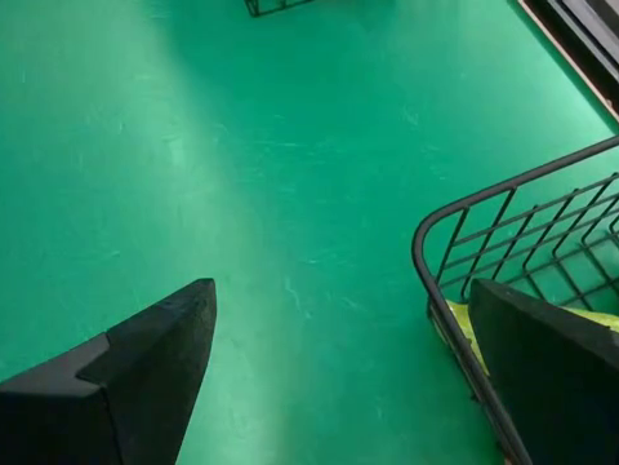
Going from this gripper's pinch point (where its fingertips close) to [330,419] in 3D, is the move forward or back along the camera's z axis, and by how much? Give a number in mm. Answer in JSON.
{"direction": "forward", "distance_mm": 159}

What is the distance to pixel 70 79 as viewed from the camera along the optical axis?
0.399 meters

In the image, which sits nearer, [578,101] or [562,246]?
[562,246]

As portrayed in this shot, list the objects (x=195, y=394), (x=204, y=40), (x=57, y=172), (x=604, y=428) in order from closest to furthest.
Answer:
(x=604, y=428), (x=195, y=394), (x=57, y=172), (x=204, y=40)

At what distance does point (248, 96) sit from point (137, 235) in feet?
0.515

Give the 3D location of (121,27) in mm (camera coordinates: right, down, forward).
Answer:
(-191, -208, 426)

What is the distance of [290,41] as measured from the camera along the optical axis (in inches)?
16.01

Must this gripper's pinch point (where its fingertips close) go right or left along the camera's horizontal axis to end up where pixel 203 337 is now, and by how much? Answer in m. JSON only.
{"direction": "left", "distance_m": 0.036}

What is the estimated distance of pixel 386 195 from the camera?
0.333 m

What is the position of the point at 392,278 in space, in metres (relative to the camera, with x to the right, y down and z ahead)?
(0.060, 0.033, 0.305)

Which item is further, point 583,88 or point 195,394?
point 583,88

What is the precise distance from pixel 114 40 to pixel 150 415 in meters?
0.444

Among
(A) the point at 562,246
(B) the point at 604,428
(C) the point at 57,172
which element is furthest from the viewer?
(C) the point at 57,172

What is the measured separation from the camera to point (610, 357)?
0.066 m

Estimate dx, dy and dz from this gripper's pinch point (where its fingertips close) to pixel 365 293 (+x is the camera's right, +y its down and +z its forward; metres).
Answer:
(0.028, 0.026, 0.192)

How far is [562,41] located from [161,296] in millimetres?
419

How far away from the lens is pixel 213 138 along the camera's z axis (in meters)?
0.363

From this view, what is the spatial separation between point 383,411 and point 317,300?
0.277ft

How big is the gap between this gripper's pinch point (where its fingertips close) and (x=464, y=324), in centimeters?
16.1

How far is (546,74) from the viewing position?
0.377 m

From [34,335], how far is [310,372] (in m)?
0.198

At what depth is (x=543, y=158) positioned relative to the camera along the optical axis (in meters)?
0.341

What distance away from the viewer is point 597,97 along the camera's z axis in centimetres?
36.2

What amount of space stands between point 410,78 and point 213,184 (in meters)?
0.201

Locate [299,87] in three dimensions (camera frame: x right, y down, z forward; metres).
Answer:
(-0.009, -0.132, 0.382)

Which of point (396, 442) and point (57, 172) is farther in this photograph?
point (57, 172)

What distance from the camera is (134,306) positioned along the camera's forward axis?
0.304 m
